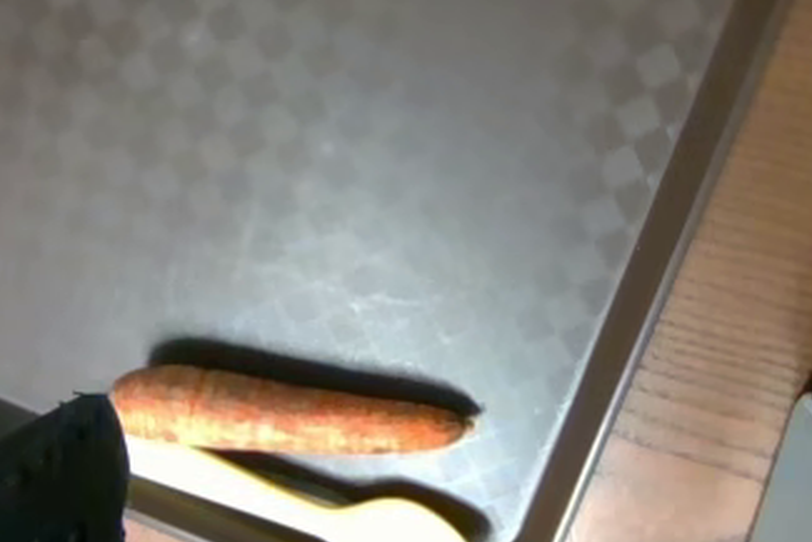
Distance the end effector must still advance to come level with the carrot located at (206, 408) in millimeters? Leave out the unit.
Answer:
145
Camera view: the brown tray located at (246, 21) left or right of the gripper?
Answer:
left
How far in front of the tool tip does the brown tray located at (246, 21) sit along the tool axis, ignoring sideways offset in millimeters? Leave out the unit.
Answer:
200
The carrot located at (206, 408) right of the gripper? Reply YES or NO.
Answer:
NO
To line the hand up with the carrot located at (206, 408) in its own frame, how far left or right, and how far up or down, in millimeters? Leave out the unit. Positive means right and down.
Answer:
-104, 120
